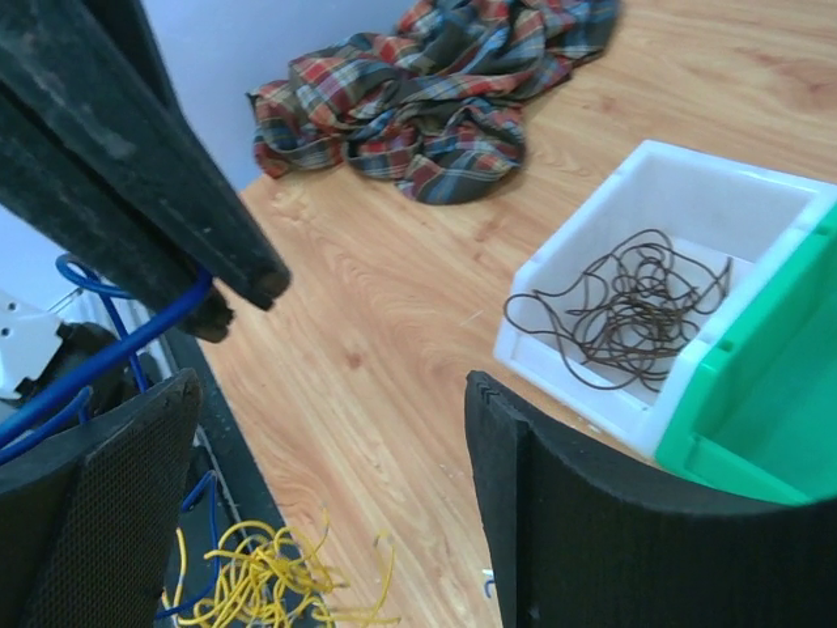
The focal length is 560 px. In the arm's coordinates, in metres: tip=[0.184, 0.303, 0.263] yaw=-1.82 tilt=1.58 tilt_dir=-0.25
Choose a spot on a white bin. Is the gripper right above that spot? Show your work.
White bin: at (572, 373)
Where the gripper would land: (509, 606)
Offset right in the image ≈ 0.067 m
Offset up in the image ≈ 0.116 m
Image right, in the arm's axes = (cos(yaw), sin(yaw)) = (cos(-1.82), sin(-1.82)) = (-0.247, -0.969)
Image up, in the arm's axes = (-sin(yaw), cos(yaw)) = (0.969, -0.247)
Move = offset right · image right + offset up · image up = 0.067 · (-0.247, -0.969) + 0.116 · (0.969, -0.247) = (0.096, -0.094) m
New position = tip + move = (0.184, 0.303) + (0.096, -0.094) = (0.280, 0.209) m
Length of the move = √(0.096² + (-0.094)²) = 0.134 m
Lined up (within 0.02 m)? 0.134 ≥ 0.02, so no
